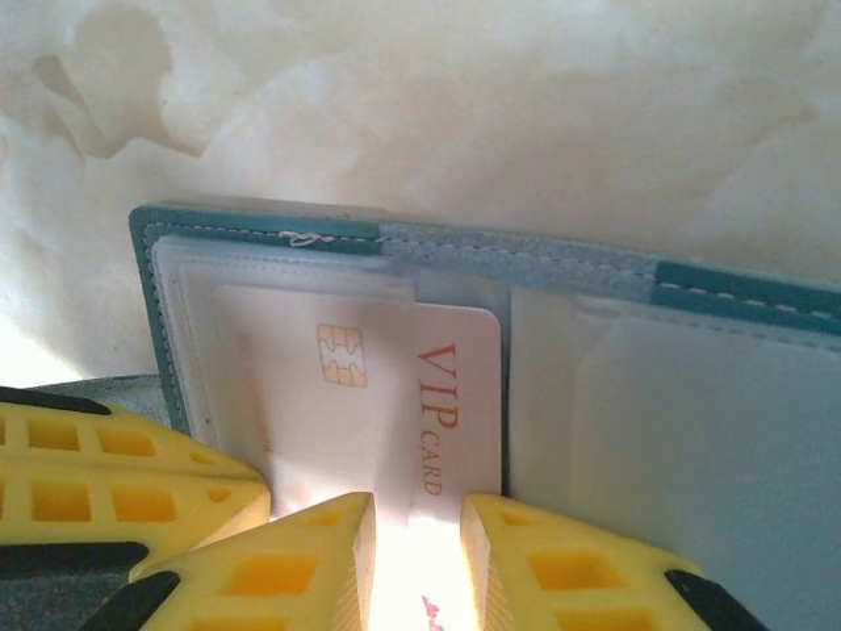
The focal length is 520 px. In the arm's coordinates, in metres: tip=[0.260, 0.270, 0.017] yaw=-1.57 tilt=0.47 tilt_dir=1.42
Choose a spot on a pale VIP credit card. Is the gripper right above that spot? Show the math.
Pale VIP credit card: at (394, 381)
Spot straight below the gripper: (427, 512)
Error right in the image: about -0.006 m
Error up in the image: about 0.025 m
Image right, in the arm's axes = (cos(yaw), sin(yaw)) = (cos(-1.57), sin(-1.57)) = (0.001, -1.000)
Image up, in the arm's axes = (-sin(yaw), cos(yaw)) = (1.000, 0.001)
Move = error right * image right + error up * image up = -0.006 * (0.001, -1.000) + 0.025 * (1.000, 0.001) = (0.025, 0.006) m
Target = tip + move = (0.260, 0.270) + (0.025, 0.006) = (0.285, 0.276) m
Length of the move = sqrt(0.025^2 + 0.006^2) = 0.026 m
Lined up (within 0.02 m)? 0.026 >= 0.02, so no
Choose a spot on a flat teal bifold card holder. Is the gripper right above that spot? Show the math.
Flat teal bifold card holder: at (263, 226)
Spot straight below the gripper: (427, 512)
Error right in the image: about -0.034 m
Error up in the image: about 0.049 m
Image right, in the arm's axes = (cos(yaw), sin(yaw)) = (cos(-1.57), sin(-1.57)) = (0.001, -1.000)
Image up, in the arm's axes = (-sin(yaw), cos(yaw)) = (1.000, 0.001)
Move = error right * image right + error up * image up = -0.034 * (0.001, -1.000) + 0.049 * (1.000, 0.001) = (0.049, 0.034) m
Target = tip + move = (0.260, 0.270) + (0.049, 0.034) = (0.309, 0.304) m
Length of the move = sqrt(0.049^2 + 0.034^2) = 0.060 m
Lined up (within 0.02 m)? 0.060 >= 0.02, so no
